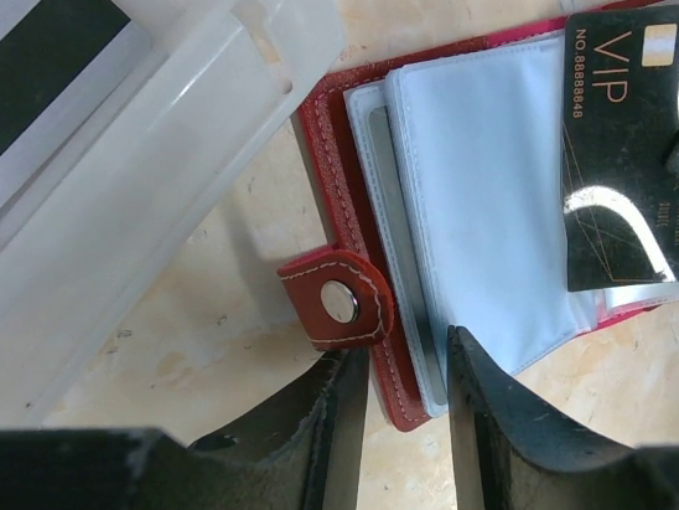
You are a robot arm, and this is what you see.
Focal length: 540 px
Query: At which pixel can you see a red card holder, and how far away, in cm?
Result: x=364, y=308, 12.7 centimetres
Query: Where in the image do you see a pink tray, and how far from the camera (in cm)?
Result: There isn't a pink tray in this view.
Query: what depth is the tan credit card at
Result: I can't tell, because I don't see any tan credit card.
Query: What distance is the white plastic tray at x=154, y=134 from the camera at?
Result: ~8.6 centimetres
